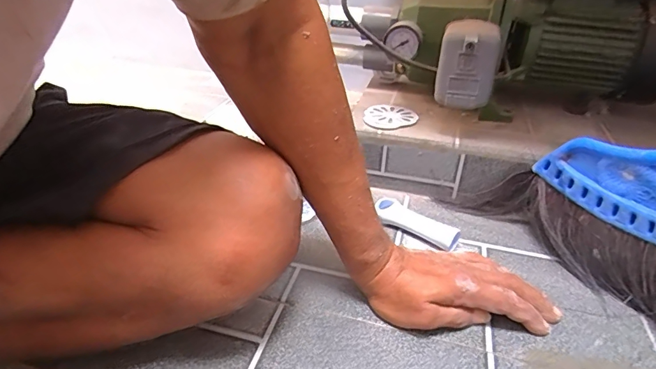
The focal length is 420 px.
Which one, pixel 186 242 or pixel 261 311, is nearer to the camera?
pixel 186 242

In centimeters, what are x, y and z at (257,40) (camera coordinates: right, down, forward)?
(-5.0, -10.3, 30.1)

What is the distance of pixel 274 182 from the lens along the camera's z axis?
1.069 feet

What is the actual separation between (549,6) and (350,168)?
0.403m

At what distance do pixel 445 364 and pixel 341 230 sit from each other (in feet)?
0.485

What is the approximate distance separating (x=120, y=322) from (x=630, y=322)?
1.538 ft

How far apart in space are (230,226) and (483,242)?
1.081 feet

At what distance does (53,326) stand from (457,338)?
334 millimetres

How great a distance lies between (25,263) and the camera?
0.937 feet

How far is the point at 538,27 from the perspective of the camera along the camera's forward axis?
0.555 m

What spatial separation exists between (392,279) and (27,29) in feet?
1.073

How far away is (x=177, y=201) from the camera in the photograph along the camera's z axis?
308 millimetres

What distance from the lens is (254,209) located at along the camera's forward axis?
0.312 m

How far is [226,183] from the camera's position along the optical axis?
314 mm

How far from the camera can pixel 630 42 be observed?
1.770 feet

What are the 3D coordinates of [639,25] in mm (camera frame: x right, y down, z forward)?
(398, -202, 538)

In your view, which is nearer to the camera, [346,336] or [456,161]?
[346,336]

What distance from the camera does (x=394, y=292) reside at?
0.391 m

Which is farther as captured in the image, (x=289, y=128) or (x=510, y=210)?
(x=510, y=210)

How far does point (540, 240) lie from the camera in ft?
1.688

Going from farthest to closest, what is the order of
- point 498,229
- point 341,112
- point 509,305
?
point 498,229 > point 509,305 > point 341,112

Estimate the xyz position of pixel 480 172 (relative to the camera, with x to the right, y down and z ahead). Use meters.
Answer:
(0.200, -0.016, 0.554)

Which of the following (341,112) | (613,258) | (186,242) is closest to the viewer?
(186,242)
